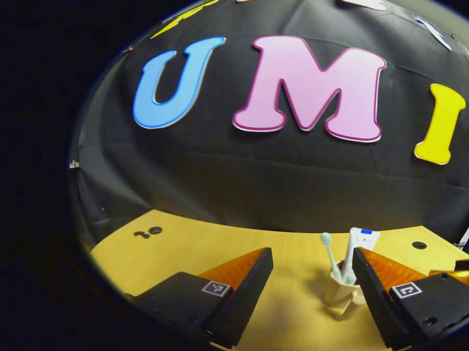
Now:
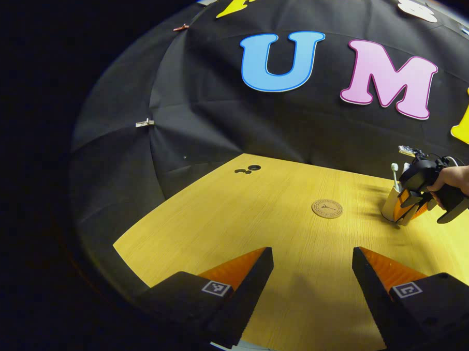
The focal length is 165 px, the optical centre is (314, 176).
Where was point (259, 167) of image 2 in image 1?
[161, 230]
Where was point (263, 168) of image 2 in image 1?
[166, 231]
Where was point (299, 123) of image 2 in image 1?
[191, 170]
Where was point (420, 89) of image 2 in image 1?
[362, 94]
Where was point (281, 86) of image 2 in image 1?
[164, 118]
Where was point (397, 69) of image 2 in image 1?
[323, 67]
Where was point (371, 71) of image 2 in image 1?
[281, 74]
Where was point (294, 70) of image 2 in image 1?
[179, 93]
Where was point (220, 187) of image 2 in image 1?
[119, 256]
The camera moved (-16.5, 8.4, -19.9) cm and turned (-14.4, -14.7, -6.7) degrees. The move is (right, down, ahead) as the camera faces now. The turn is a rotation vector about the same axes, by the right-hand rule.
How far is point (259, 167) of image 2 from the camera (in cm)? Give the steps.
Match in image 1: (161, 230)
Lens distortion: too large to triangulate
Depth by eye ≈ 64.1 cm
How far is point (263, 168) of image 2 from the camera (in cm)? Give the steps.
Match in image 1: (166, 231)
Lens distortion: too large to triangulate
Depth by eye ≈ 64.1 cm
